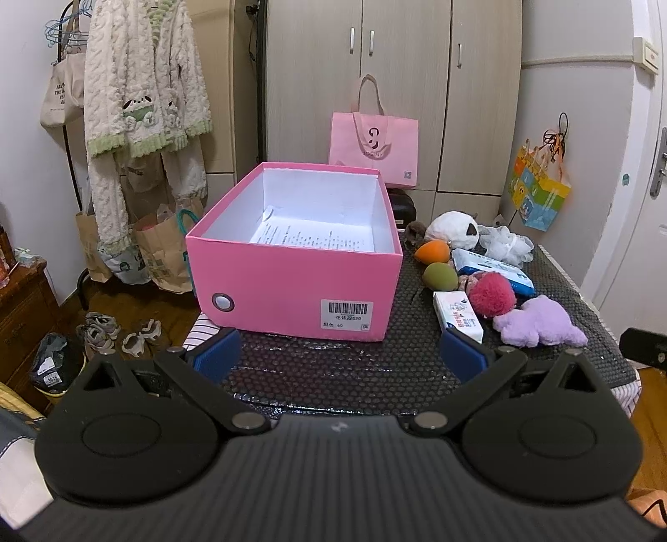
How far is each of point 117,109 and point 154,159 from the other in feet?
1.69

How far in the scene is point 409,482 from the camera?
0.04 metres

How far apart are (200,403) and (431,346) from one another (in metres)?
0.29

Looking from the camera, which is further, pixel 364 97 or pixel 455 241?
pixel 364 97

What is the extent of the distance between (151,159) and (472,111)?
1.37 meters

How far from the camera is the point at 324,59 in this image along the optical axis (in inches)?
38.10

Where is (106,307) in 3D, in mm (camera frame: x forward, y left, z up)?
(1194, 1124, -243)

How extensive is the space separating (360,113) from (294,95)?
25.6 cm

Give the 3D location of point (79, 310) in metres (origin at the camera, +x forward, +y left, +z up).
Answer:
(1.128, 1.270, -0.263)

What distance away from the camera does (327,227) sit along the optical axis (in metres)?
0.54

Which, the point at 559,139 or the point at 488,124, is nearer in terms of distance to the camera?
the point at 559,139

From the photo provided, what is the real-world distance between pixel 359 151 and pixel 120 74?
841 millimetres

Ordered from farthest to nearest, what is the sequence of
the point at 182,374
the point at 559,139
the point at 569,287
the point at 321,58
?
the point at 321,58 > the point at 559,139 > the point at 569,287 > the point at 182,374

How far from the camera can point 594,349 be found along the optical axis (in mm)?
288

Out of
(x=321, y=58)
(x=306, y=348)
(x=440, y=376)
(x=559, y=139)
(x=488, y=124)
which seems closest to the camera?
(x=440, y=376)

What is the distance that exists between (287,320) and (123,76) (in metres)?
0.90

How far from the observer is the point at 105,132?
2.083ft

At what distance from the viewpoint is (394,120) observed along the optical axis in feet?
3.36

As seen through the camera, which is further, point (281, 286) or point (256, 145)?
point (256, 145)

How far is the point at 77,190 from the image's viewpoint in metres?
1.04

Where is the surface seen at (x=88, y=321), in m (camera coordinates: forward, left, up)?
(1.029, 1.098, -0.281)

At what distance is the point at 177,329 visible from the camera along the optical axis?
116.5cm

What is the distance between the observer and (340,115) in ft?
3.38
